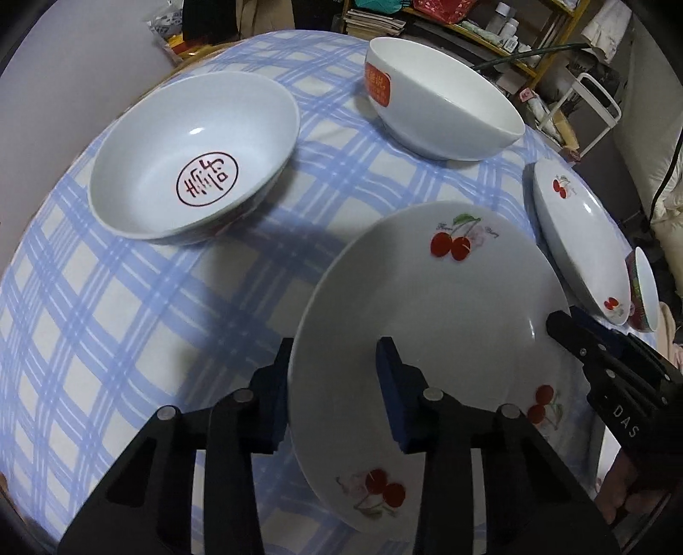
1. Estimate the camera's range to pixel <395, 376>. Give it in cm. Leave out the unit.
8.6
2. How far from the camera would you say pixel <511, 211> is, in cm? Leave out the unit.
16.9
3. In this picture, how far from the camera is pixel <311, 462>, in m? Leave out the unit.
0.084
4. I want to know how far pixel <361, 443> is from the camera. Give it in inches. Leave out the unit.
4.2
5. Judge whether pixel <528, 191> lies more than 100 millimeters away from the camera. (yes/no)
yes
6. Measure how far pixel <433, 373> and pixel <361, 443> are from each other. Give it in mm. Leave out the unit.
53
